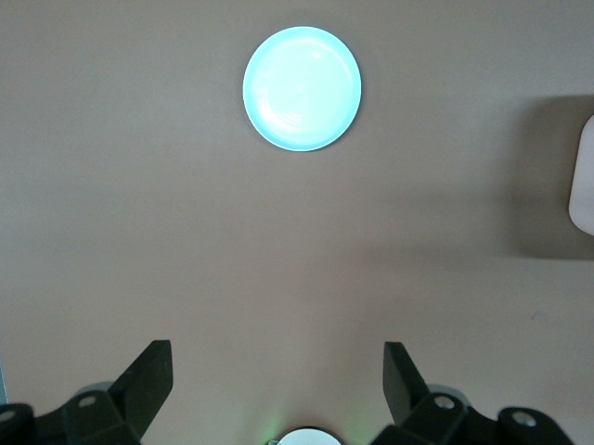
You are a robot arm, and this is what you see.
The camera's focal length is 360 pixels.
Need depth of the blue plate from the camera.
approx. 56.9 centimeters
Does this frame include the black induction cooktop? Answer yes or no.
no
